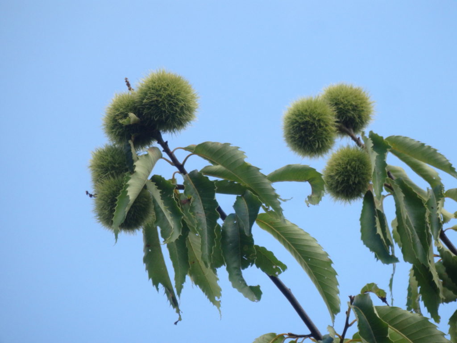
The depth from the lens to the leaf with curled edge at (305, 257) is 0.687 m.
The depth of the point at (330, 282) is 0.670 m.
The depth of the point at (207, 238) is 0.642 m.
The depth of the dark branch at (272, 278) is 0.706 m.
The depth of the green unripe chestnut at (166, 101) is 0.734 m.
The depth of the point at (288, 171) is 0.707 m.
